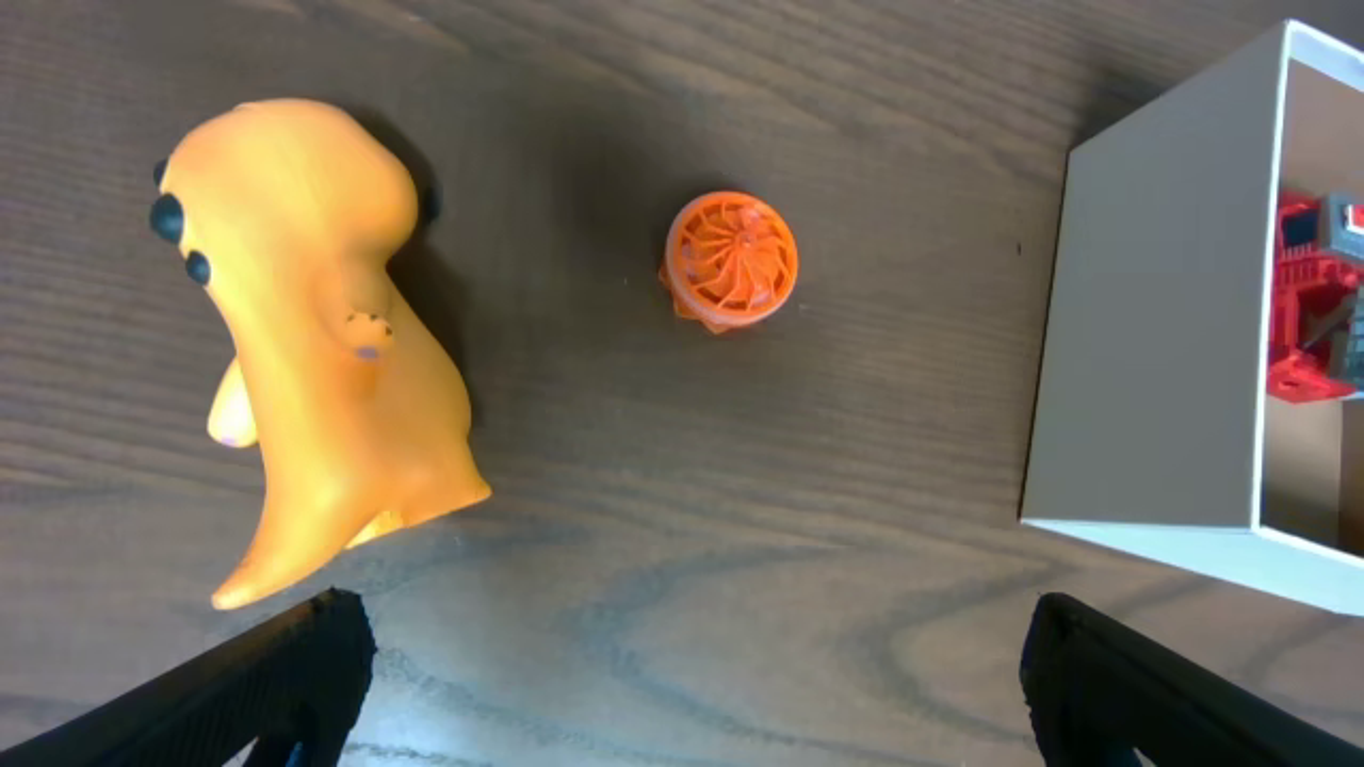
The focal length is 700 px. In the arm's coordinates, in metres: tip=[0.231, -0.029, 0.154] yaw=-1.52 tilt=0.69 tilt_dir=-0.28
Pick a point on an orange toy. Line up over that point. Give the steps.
Orange toy: at (286, 205)
Where the gripper would land: (566, 558)
Gap right in the image ≈ -0.087 m
Gap up in the image ≈ 0.101 m
Image right, in the arm's axes = (cos(yaw), sin(yaw)) = (cos(-1.52), sin(-1.52)) = (0.051, -0.999)
Image up, in the arm's axes = (-sin(yaw), cos(yaw)) = (0.999, 0.051)
Move = gap right × image right + gap up × image up = -0.087 × (0.051, -0.999) + 0.101 × (0.999, 0.051) = (0.096, 0.092) m
Goal = tip + move = (0.231, -0.029) + (0.096, 0.092) = (0.327, 0.063) m
Length of the move = √(0.096² + 0.092²) = 0.133 m
Lined up to begin with (within 0.02 m)? 0.133 ≥ 0.02, so no
